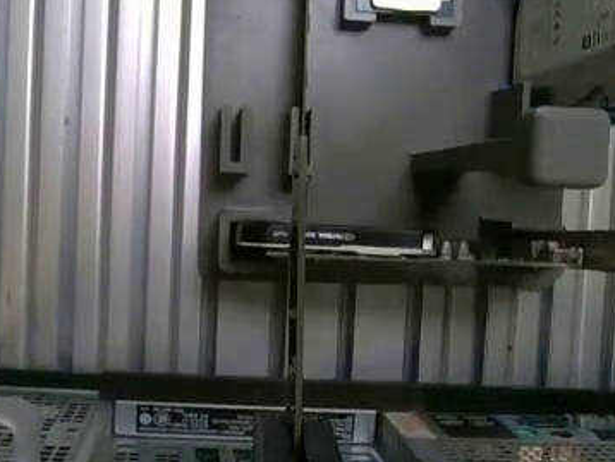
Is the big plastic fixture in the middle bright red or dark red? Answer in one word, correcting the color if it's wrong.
Gray
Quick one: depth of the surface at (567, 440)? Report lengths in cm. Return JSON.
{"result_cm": 35.7}
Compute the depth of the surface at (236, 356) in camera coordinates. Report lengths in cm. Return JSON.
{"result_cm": 38.0}
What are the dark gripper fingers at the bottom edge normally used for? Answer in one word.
Gripping
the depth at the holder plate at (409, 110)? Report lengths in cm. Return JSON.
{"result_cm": 38.5}
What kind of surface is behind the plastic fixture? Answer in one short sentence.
It is a ridged, silvery surface that looks like metal.
